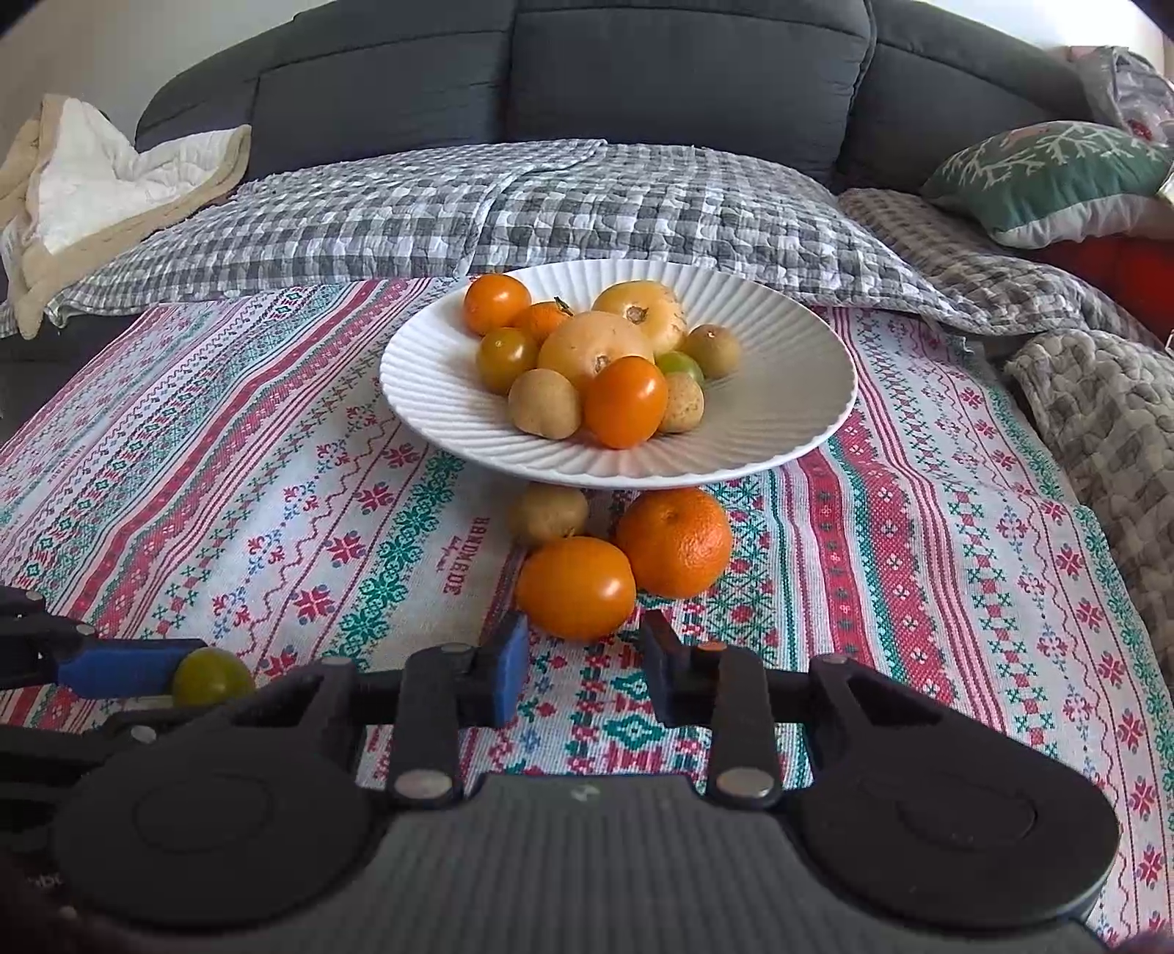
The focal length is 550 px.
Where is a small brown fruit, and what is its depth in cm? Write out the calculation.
Pixel: (549, 512)
Edges: (509, 515), (588, 515)
Size in the image = 588 − 509 = 79 px
Actual size ≈ 2.8 cm
Depth = focal length × actual size ÷ size in the image = 550 × 2.8 ÷ 79 = 19.5 cm
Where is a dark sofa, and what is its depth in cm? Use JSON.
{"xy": [683, 74], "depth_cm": 64.5}
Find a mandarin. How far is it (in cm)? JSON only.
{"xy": [676, 541], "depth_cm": 16.7}
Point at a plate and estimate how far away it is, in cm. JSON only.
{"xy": [808, 382], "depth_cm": 22.2}
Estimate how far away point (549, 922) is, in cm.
3.7
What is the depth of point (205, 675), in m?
0.122
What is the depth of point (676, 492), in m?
0.176
